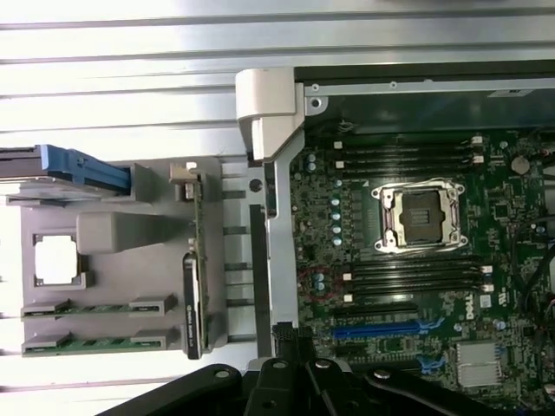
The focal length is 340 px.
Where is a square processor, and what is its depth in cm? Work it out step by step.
Location: (421, 220)
Opposite edges: (382, 219), (458, 214)
Span in the image = sqrt((458 - 382)**2 + (219 - 214)**2) = 76 px
Physical span ~ 8.3 cm
Depth = focal length * physical span / span in the image = 340 * 8.3 / 76 = 37.1 cm
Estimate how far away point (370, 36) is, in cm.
39.0
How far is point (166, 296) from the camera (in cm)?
36.4
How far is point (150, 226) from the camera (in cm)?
32.5
